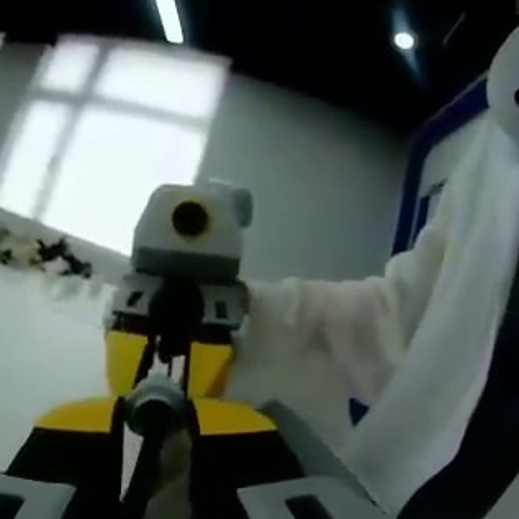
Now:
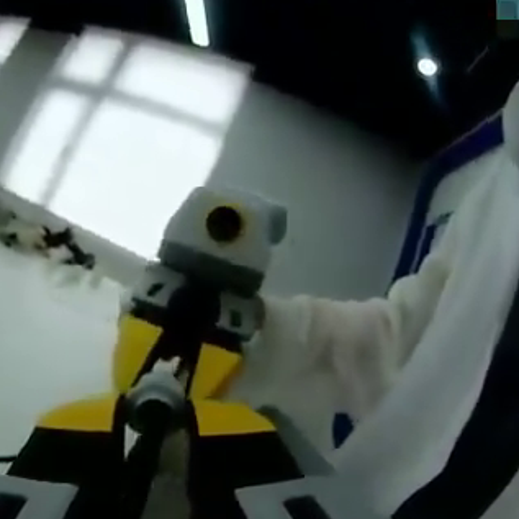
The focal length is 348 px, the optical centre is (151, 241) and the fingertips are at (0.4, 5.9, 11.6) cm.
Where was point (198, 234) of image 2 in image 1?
[167, 234]
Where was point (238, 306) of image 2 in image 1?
[221, 297]
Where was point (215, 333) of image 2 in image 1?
[203, 329]
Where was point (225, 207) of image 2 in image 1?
[187, 202]
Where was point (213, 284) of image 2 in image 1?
[193, 279]
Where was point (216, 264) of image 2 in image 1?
[190, 259]
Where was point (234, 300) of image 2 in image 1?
[217, 290]
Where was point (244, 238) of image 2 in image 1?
[213, 228]
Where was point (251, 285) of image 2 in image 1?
[229, 273]
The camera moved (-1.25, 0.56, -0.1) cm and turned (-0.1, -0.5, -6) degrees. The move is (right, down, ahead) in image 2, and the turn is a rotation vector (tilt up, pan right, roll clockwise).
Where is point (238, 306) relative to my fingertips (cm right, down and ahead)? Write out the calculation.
In image 1: (221, 297)
Lens distortion: small
Without the rotation = (221, 297) rotated by (0.1, 0.5, 6) degrees = (218, 304)
Shift in x = 218 - 238 = -20 px
Pixels from centre = 218 - 151 = 67 px
Depth = (focal length * move right - pixels from centre * move ahead) / shift = (348 * (-1.25) - 67 * (-0.1)) / (-20) = (-435 - (-6.7)) / (-20) = -428.3 / (-20) = 21.4 cm
Right of the camera ≈ 5.5 cm
Down from the camera ≈ 4.2 cm
From the fingertips = (right, down, depth) - fingertips = (5.5, 4.2, 21.4) - (0.4, 5.9, 11.6) = (5.1, -1.7, 9.8) cm
Is that point where the fingertips would close? no
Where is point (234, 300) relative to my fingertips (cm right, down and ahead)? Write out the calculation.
In image 1: (217, 290)
Lens distortion: small
Without the rotation = (217, 290) rotated by (0.1, 0.5, 6) degrees = (215, 296)
Shift in x = 215 - 234 = -19 px
Pixels from centre = 215 - 151 = 64 px
Depth = (focal length * move right - pixels from centre * move ahead) / shift = (348 * (-1.25) - 64 * (-0.1)) / (-19) = (-435 - (-6.4)) / (-19) = -428.6 / (-19) = 22.6 cm
Right of the camera ≈ 5.6 cm
Down from the camera ≈ 4.0 cm
From the fingertips = (right, down, depth) - fingertips = (5.6, 4.0, 22.6) - (0.4, 5.9, 11.6) = (5.2, -1.9, 11.0) cm
Is that point where the fingertips would close? no
